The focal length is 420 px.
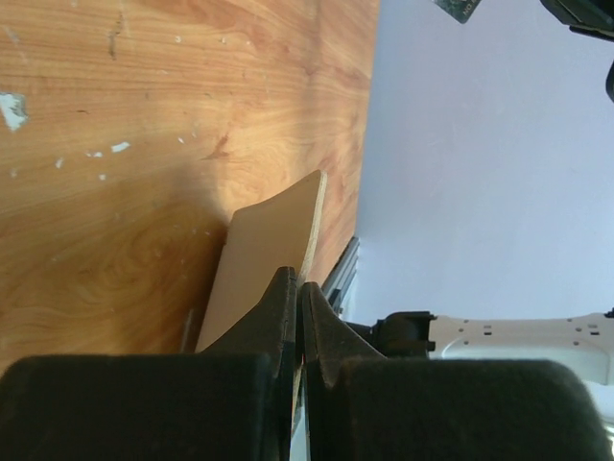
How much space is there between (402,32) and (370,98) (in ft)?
0.388

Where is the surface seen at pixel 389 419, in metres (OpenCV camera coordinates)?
(0.006, 0.014, 0.031)

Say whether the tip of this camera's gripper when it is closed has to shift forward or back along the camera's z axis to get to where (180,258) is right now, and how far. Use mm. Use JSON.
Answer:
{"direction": "forward", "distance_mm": 46}

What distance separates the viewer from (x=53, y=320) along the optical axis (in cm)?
12.8

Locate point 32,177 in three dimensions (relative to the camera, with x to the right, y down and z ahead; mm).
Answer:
(-76, -15, 113)

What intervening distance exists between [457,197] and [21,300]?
0.740m

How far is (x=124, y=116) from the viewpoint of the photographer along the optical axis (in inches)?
5.69

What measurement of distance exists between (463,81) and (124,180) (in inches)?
26.96

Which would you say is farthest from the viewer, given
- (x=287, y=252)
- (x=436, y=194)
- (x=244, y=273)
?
(x=436, y=194)

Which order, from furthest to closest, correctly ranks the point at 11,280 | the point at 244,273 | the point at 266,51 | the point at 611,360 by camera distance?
the point at 611,360 > the point at 266,51 > the point at 244,273 > the point at 11,280

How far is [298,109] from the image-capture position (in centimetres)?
33.1

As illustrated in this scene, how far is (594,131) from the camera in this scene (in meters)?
0.672

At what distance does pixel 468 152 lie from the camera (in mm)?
732

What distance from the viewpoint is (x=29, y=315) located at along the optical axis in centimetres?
11.9

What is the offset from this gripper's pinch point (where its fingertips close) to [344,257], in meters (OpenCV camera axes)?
(0.067, 0.027, 0.567)

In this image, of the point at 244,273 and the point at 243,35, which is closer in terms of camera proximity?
the point at 244,273

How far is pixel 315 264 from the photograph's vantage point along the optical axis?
18.98 inches

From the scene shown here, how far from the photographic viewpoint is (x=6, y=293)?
0.111 metres

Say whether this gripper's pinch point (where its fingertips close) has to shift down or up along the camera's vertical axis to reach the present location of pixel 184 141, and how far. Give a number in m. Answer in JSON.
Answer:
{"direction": "up", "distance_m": 0.059}

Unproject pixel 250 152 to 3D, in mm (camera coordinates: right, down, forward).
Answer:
(-34, -48, 254)

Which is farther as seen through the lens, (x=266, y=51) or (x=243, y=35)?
(x=266, y=51)

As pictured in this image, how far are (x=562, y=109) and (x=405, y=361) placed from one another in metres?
0.790

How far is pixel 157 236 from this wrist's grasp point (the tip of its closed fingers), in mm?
69

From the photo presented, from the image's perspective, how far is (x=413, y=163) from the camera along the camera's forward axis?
2.502ft

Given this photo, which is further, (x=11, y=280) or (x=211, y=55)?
(x=211, y=55)

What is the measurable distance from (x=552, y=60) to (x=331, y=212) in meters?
0.459

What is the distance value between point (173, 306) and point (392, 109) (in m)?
0.642
